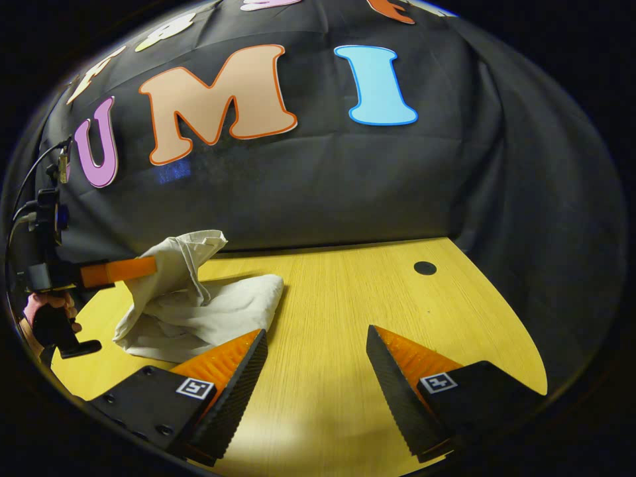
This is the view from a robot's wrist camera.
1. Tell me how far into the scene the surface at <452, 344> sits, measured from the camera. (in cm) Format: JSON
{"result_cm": 23.4}
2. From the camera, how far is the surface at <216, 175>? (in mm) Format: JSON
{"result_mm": 416}
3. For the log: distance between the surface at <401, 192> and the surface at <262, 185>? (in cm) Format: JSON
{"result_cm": 31.1}
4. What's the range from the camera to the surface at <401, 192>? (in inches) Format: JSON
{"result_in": 17.7}
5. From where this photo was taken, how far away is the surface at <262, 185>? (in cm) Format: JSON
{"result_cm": 43.9}
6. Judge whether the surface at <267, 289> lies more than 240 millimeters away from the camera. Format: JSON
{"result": true}
